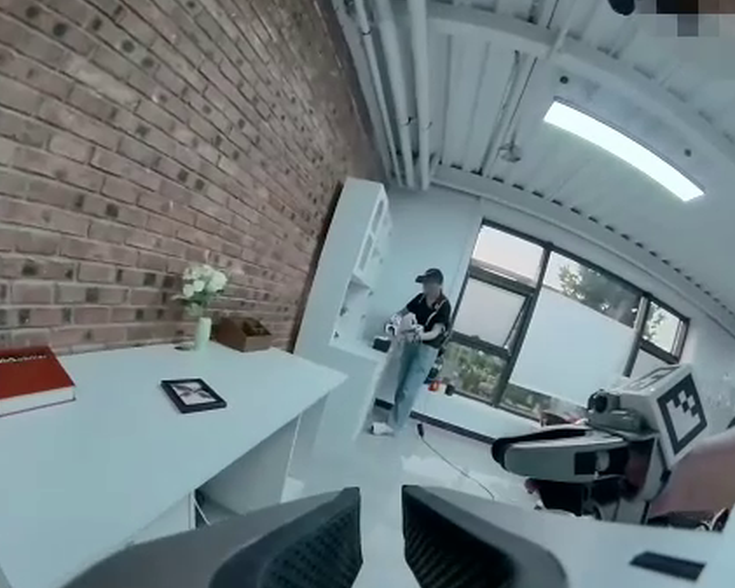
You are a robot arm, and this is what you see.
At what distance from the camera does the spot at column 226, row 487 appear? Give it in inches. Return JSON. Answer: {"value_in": 34.6}
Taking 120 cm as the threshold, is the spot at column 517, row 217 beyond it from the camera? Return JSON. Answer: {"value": true}
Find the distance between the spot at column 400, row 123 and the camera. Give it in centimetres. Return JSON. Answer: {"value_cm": 192.5}
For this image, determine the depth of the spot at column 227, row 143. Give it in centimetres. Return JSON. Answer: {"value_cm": 91.3}
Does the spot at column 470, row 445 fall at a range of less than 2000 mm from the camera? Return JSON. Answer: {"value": false}
